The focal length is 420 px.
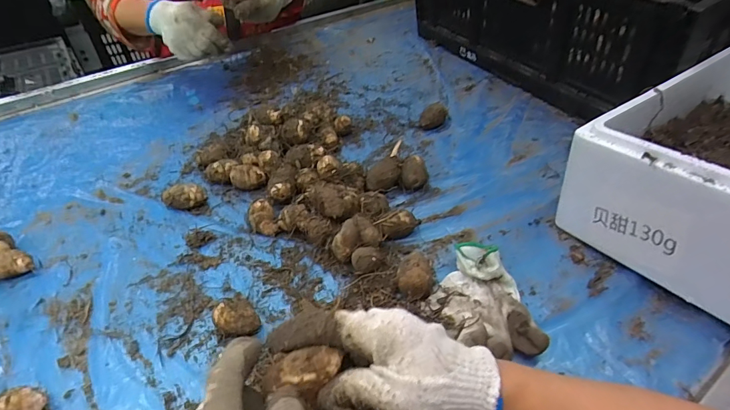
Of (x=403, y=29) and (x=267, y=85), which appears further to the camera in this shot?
(x=403, y=29)

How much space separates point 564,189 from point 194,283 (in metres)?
0.460

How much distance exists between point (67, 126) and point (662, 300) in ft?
3.168

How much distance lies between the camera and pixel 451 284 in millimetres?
471

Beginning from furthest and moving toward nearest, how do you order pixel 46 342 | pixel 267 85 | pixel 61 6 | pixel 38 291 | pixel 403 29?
pixel 61 6
pixel 403 29
pixel 267 85
pixel 38 291
pixel 46 342

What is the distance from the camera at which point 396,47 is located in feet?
3.248

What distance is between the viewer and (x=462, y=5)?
0.860 metres

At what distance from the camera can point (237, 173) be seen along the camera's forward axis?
604mm

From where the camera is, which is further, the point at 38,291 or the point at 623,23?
the point at 623,23

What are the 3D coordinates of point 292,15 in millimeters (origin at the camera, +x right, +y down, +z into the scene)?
(-176, -461, 1021)

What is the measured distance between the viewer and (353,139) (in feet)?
2.332

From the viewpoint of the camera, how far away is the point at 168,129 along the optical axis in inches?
30.10

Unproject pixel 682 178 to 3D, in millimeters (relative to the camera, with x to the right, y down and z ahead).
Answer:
(296, -25, 392)

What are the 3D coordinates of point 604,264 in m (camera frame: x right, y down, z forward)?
(0.282, 0.070, 0.494)

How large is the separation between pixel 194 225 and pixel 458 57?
666 millimetres

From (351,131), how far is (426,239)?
0.273 metres

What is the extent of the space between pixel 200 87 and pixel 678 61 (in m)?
0.823

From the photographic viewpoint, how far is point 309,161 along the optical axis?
0.597 metres

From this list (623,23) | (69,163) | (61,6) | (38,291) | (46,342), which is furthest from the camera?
(61,6)

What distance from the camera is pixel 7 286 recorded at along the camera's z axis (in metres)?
0.505

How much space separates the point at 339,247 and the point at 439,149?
0.277m

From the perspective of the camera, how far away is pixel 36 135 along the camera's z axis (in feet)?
2.495

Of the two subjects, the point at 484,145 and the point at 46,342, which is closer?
the point at 46,342
